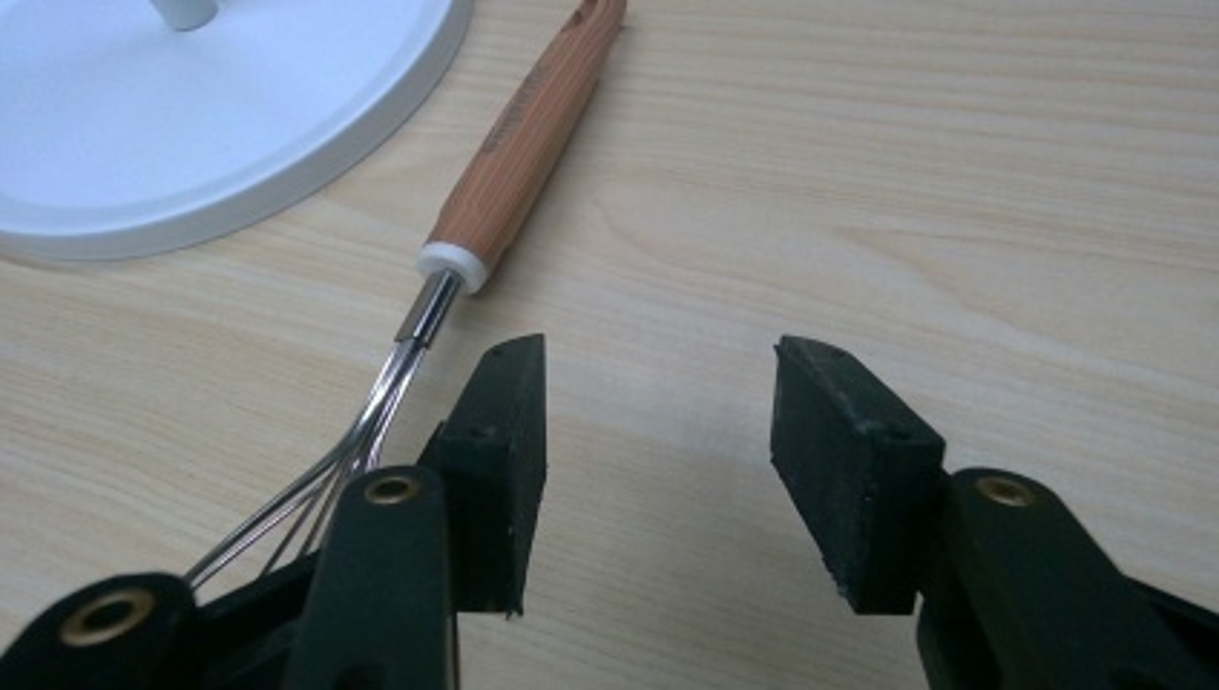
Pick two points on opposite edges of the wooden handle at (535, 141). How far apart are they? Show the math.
Actual size ≈ 1.9 cm
Endpoints: (497, 121), (557, 154)
Size in the image = √((557 − 497)² + (154 − 121)²) = 68 px
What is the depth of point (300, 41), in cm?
22.7
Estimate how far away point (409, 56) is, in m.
0.21
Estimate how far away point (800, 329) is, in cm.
15.8
